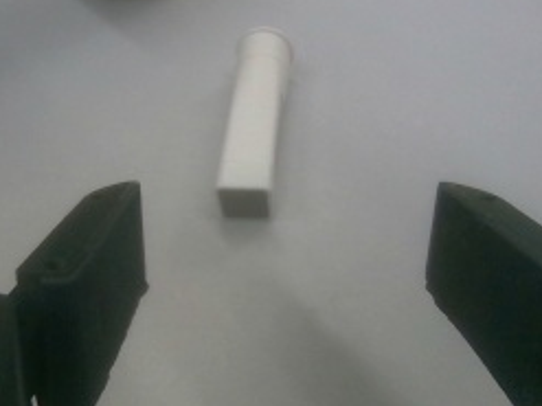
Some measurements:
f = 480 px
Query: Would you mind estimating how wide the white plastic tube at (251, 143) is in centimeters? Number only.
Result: 1.8
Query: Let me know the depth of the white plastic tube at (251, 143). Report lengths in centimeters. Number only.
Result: 17.1
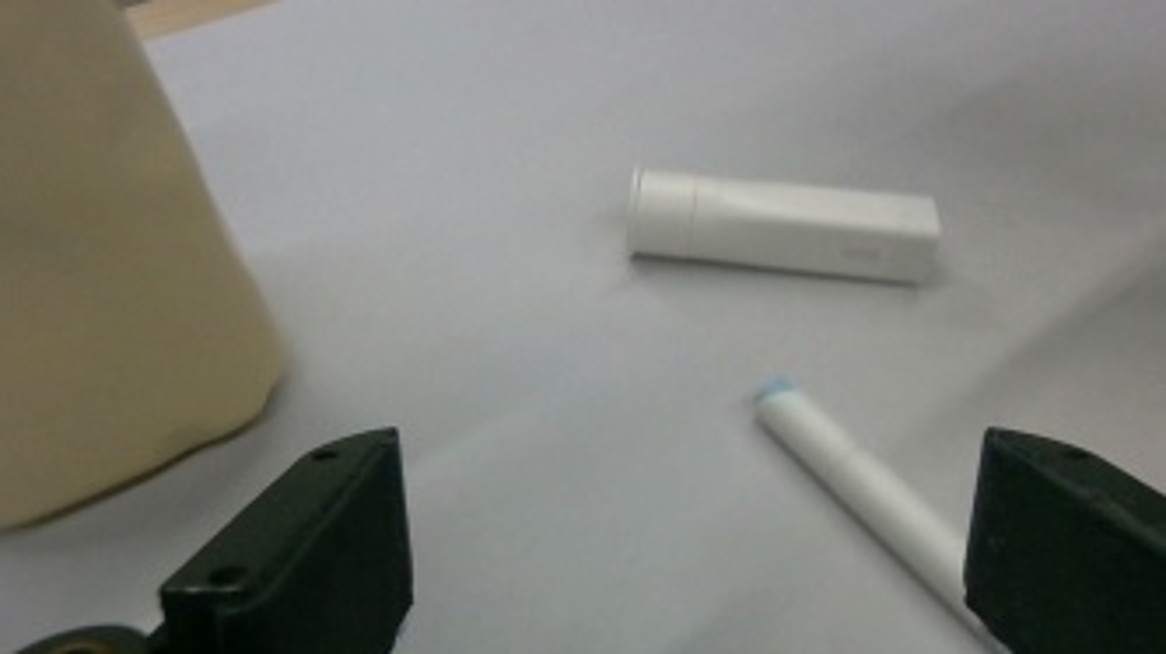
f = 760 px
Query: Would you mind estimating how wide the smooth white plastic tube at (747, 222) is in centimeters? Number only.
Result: 2.3
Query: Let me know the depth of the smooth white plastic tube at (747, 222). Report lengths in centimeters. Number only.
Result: 21.8
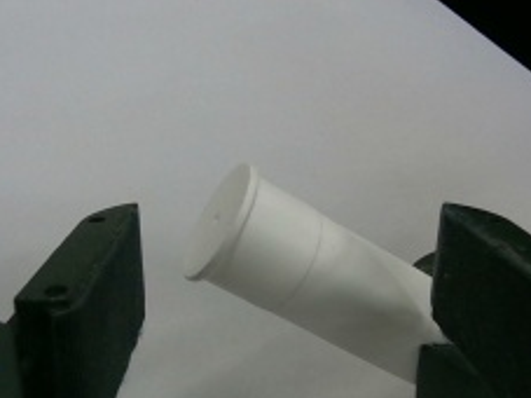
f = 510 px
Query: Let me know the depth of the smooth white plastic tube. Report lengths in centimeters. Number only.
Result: 10.0
